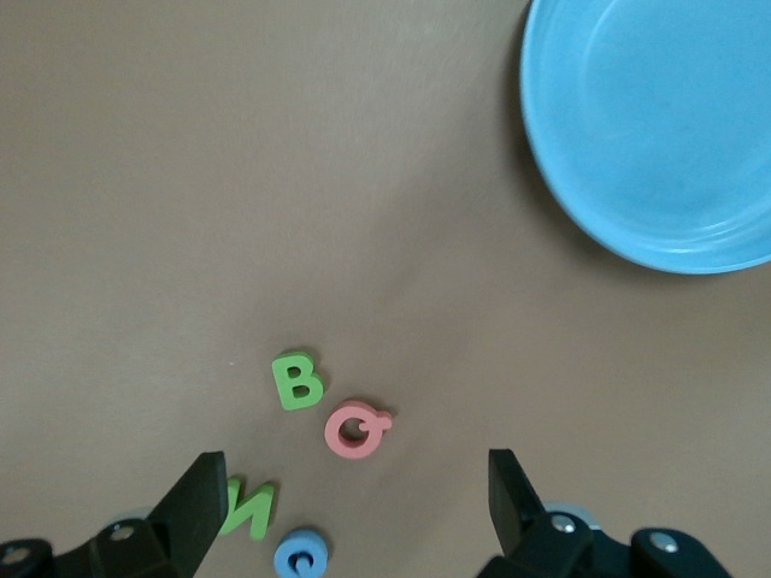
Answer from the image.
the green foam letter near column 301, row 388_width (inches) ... 0.9
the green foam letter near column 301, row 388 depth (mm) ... 267
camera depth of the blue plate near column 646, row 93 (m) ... 0.241
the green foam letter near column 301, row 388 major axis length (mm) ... 33
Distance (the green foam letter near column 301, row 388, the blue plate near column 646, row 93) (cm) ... 24.5
